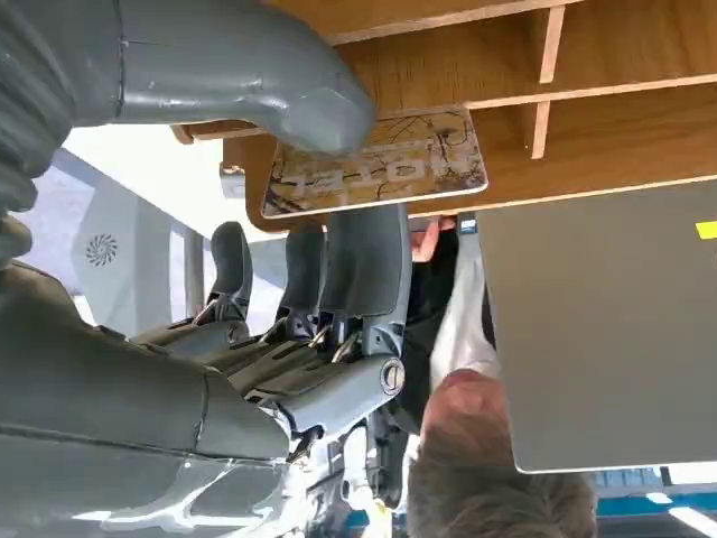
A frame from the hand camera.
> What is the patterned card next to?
The patterned card is next to the tip of a grey robotic finger, against the brown wood.
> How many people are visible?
One person is visible.
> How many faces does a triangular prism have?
Five faces
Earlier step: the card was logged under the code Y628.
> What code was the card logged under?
Y628
> Looking from the camera, how much further away is the spot at pixel <650, 157> than the patterned card at <374, 163>? Answer in m.
0.020m
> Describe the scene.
The view looks upside down, with grey robotic fingers on the left and wooden shelving or a board with dividers along the top. A patterned card with large letters is by one fingertip, and a big flat grey panel fills the right side. A person with short hair is in the background near the bottom.
